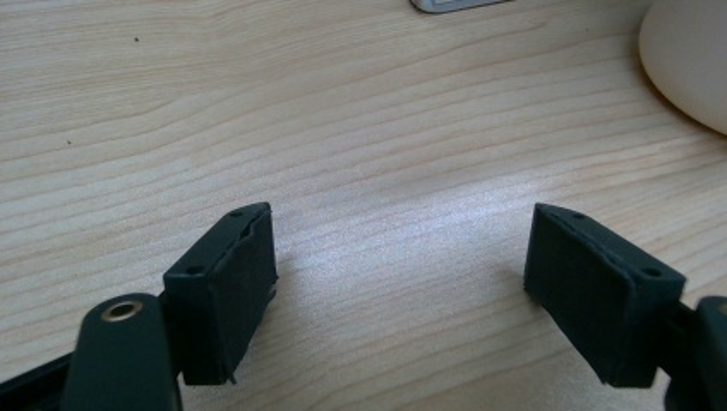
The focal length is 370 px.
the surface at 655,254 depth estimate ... 0.109 metres
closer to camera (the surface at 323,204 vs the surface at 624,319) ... the surface at 624,319
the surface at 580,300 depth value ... 0.074 metres
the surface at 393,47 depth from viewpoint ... 0.153 metres
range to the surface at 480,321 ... 0.099 metres
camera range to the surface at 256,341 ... 0.097 metres
